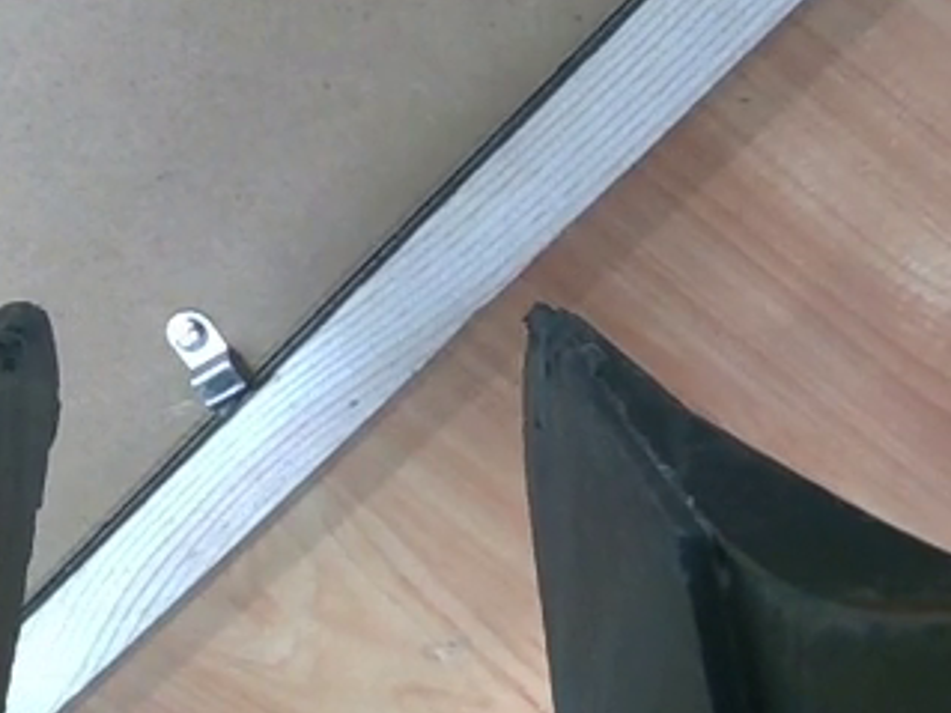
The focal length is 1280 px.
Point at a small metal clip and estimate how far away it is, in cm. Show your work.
Pixel: (219, 380)
Edges: (182, 310), (231, 402)
Apparent size = √((231 − 182)² + (402 − 310)²) = 104 px
True size ≈ 1.8 cm
Depth = focal length × true size / apparent size = 1280 × 1.8 / 104 = 22.2 cm
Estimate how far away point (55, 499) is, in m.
0.232
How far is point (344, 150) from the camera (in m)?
0.205
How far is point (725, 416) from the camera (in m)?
0.207
